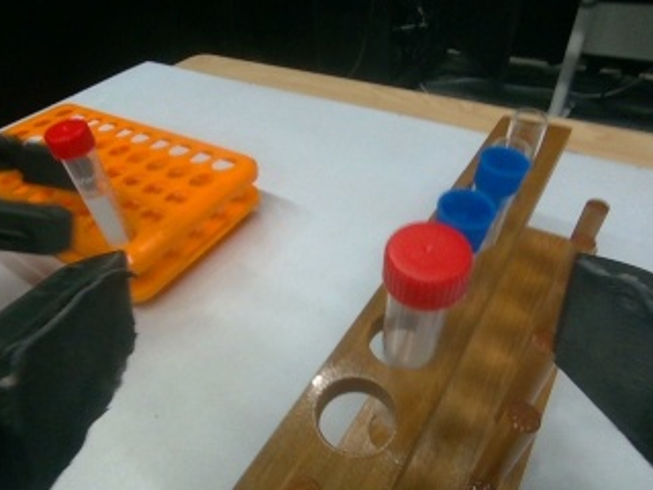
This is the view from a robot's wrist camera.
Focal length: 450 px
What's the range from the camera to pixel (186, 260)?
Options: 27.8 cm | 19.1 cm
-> 27.8 cm
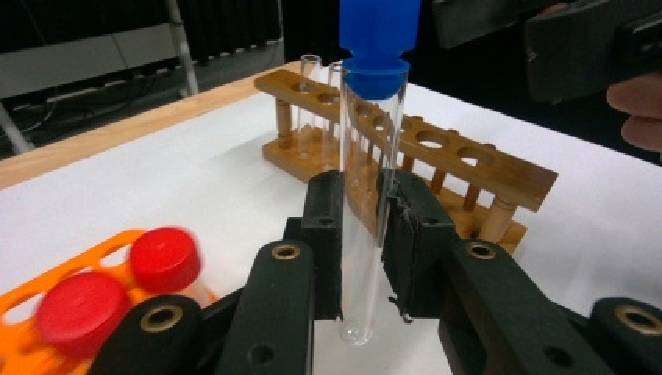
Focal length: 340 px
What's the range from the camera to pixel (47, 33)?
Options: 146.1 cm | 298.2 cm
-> 146.1 cm
